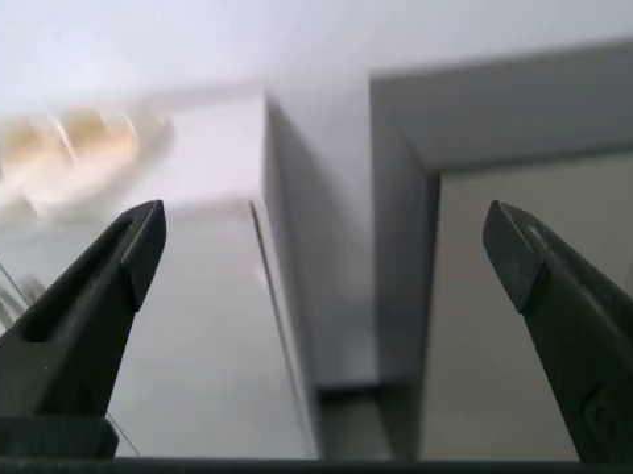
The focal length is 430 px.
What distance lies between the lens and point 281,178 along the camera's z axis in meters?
0.719

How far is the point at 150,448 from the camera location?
2.531ft

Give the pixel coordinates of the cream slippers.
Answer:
(63, 157)

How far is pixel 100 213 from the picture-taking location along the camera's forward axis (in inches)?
16.20

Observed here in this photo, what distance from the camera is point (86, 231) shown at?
1.371 feet
